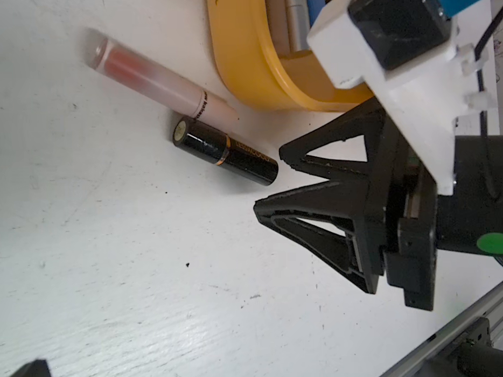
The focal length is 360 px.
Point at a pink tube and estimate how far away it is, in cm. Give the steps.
Pixel: (118, 63)
Edges: (94, 49), (236, 125)
Size in the image = √((236 − 94)² + (125 − 49)²) = 161 px
Real size ≈ 9.3 cm
Depth = focal length × real size ÷ size in the image = 360 × 9.3 ÷ 161 = 20.8 cm
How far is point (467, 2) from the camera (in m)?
0.128
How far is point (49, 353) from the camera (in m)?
0.180
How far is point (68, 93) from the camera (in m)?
0.191
